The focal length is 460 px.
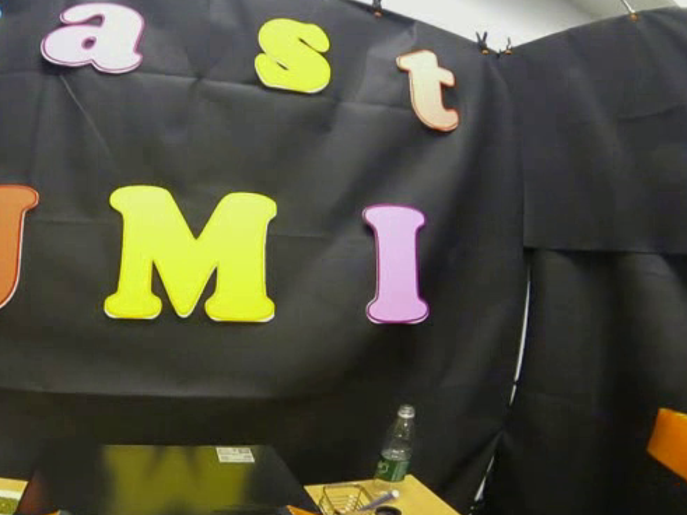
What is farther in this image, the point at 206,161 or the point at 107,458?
the point at 206,161

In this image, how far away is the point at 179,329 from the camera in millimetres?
773

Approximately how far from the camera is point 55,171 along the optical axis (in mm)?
695

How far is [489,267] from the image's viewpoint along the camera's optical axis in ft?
3.34

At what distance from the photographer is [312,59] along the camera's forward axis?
962mm

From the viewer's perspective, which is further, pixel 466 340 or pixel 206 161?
pixel 466 340

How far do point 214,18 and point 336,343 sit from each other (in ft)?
2.83

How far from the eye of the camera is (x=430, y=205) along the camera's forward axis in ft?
3.23

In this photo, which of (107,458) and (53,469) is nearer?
(53,469)

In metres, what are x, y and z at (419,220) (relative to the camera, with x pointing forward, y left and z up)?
(0.977, -0.169, 0.094)

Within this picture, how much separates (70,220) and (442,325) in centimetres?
80.4

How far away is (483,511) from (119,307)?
1.06m

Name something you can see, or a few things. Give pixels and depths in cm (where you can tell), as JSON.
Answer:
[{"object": "bottle", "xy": [396, 444], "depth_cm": 68.8}, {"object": "small wire basket", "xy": [349, 504]}]

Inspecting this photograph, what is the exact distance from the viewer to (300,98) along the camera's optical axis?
36.62 inches

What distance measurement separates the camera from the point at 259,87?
0.90 metres

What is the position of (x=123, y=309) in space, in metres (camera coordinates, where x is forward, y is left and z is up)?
(0.730, 0.394, -0.103)

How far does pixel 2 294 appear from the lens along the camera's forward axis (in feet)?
2.03

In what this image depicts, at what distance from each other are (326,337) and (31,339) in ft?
1.88
